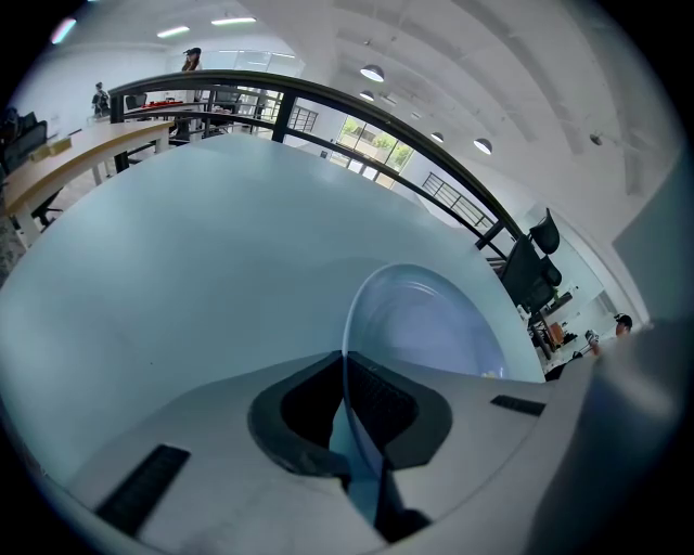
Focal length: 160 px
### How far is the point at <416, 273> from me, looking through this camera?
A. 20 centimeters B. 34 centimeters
A

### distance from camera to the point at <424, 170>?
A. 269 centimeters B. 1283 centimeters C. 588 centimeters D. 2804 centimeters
C

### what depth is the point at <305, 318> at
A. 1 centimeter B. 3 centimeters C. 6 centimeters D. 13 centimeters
D

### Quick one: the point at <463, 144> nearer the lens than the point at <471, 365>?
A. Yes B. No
B

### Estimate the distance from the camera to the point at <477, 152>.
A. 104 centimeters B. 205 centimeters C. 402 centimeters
C

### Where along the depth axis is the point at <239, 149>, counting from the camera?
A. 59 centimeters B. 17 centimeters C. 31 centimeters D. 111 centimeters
C

